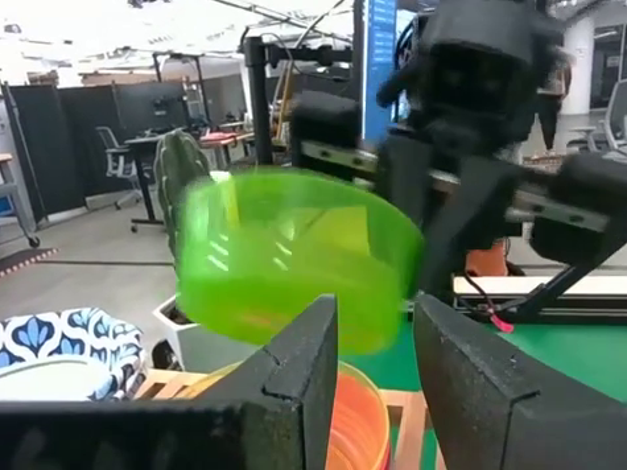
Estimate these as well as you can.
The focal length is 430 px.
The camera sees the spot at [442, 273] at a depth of twenty centimetres.
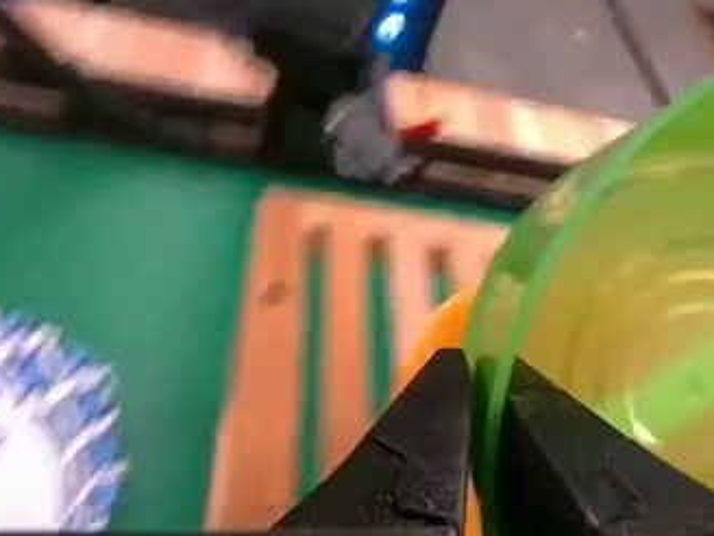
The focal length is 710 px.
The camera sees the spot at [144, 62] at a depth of fifty-seven centimetres.
